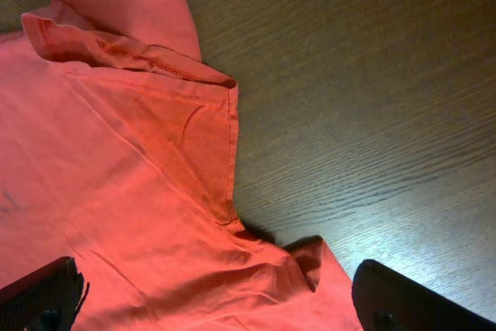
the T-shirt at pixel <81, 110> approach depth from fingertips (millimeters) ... 195
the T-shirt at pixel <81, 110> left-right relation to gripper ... left
